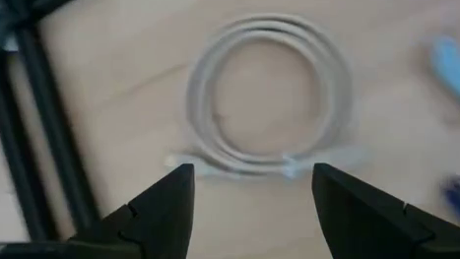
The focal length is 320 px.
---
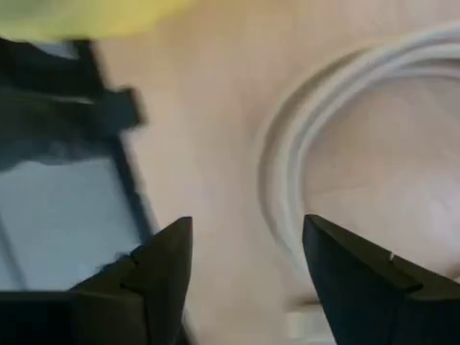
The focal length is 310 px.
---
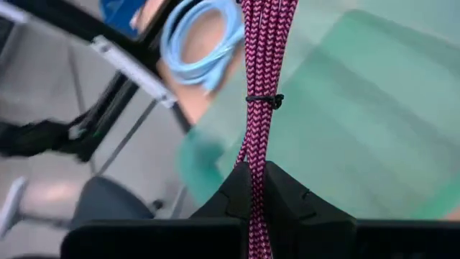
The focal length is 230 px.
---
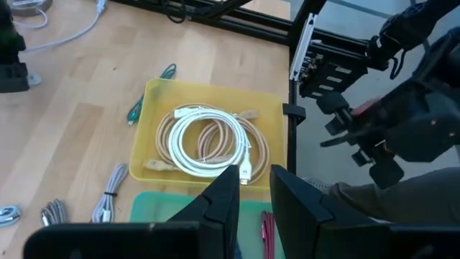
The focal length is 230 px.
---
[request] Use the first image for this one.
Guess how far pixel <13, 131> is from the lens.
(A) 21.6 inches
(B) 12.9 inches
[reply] (B)
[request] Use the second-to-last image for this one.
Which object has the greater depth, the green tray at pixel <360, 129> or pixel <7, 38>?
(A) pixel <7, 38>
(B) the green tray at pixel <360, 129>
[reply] (A)
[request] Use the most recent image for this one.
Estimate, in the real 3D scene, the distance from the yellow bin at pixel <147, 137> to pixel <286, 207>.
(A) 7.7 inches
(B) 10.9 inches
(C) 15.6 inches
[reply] (C)
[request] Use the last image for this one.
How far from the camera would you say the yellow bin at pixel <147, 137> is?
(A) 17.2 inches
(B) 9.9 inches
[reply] (A)
